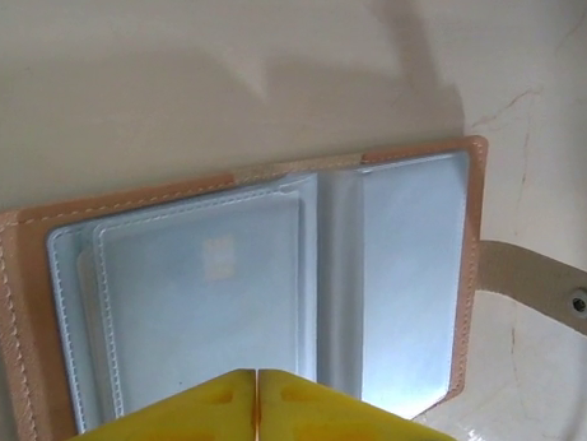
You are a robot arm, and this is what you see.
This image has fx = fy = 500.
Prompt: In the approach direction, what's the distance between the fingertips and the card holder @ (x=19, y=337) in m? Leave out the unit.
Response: 0.017

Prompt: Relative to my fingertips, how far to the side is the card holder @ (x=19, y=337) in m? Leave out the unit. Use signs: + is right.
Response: -0.052

